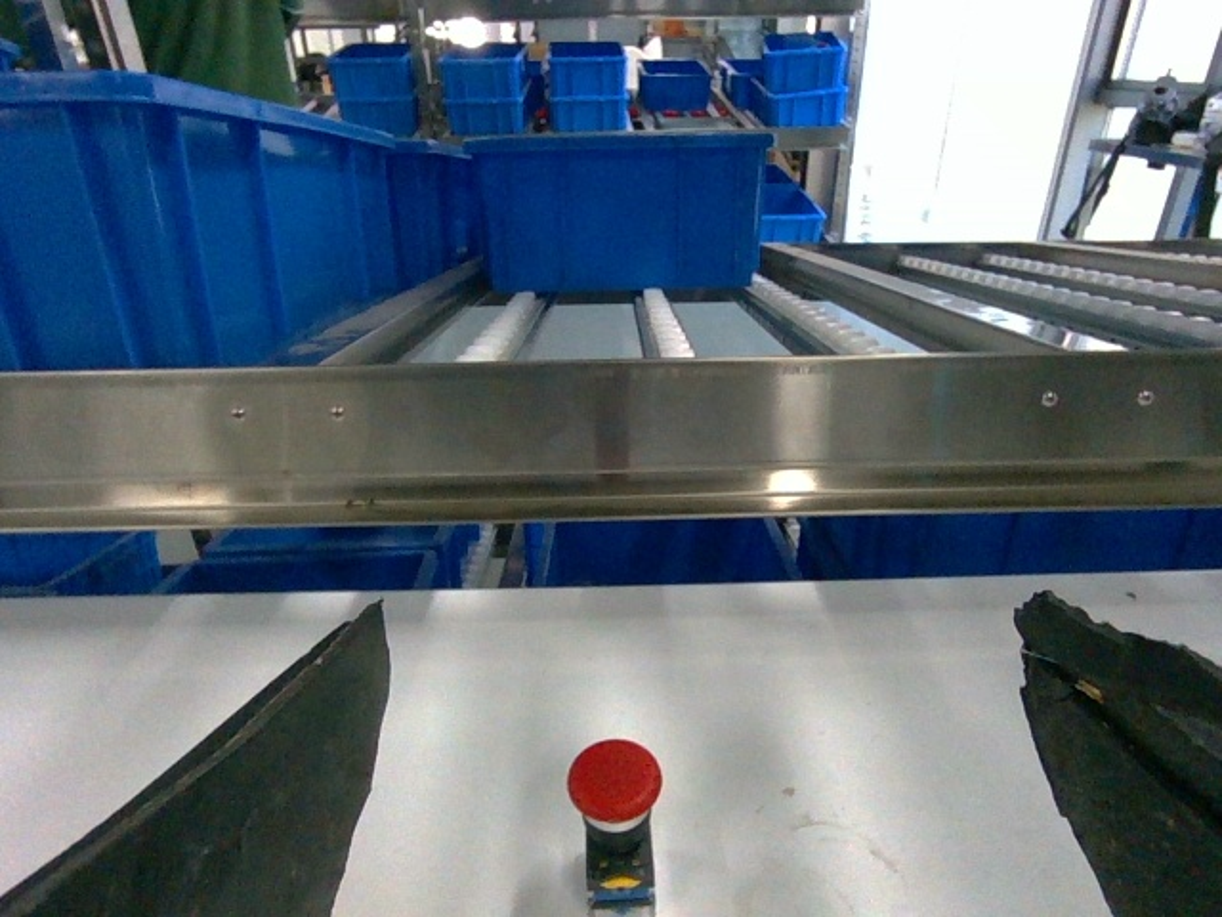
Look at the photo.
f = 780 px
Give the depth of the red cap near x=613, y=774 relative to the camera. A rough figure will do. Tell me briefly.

Depth: 31 centimeters.

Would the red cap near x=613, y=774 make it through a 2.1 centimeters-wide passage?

No

